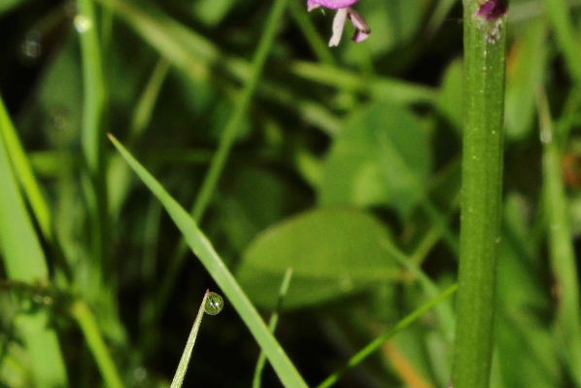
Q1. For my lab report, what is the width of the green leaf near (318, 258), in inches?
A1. 0.4 in or so.

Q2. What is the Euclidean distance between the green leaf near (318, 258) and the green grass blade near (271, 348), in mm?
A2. The distance is about 50 mm.

